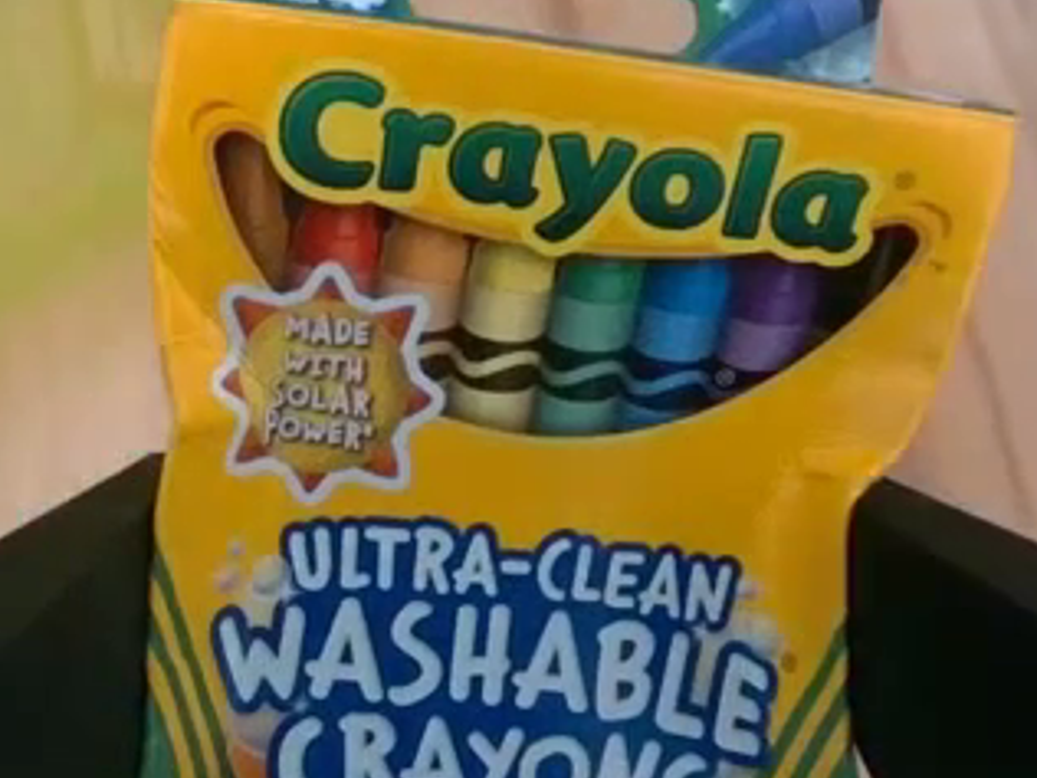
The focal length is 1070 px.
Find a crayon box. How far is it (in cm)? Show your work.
Location: (526, 438)
Edges: (168, 386), (918, 426)
Apparent size = sqrt((918 - 168)^2 + (426 - 386)^2) = 751 px
Actual size ≈ 6.1 cm
Depth = focal length * actual size / apparent size = 1070 * 6.1 / 751 = 8.7 cm
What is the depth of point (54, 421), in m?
0.245
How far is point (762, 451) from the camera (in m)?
0.086
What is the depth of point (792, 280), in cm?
8.4
